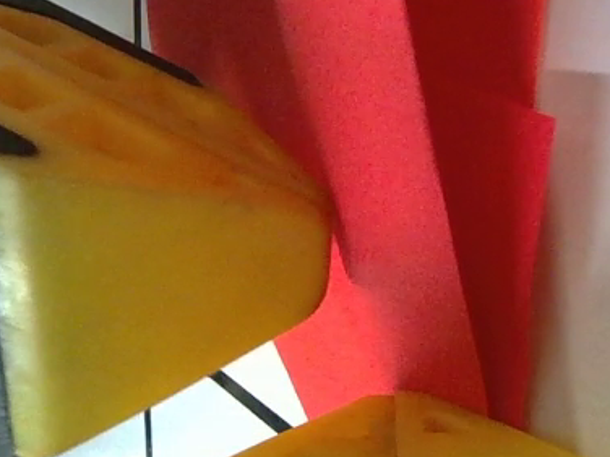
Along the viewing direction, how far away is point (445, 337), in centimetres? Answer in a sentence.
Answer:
The distance from the camera to point (445, 337) is 8 centimetres.
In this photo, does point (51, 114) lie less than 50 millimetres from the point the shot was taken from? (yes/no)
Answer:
no
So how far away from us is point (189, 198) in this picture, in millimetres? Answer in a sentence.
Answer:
Looking through the camera, point (189, 198) is about 71 millimetres away.
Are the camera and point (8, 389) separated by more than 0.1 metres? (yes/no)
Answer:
no
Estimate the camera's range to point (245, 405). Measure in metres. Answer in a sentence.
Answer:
Seen from the camera, point (245, 405) lies at a depth of 0.14 metres.
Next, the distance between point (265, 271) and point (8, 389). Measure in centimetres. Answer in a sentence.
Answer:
Measured point to point, point (265, 271) and point (8, 389) are 3 centimetres apart.
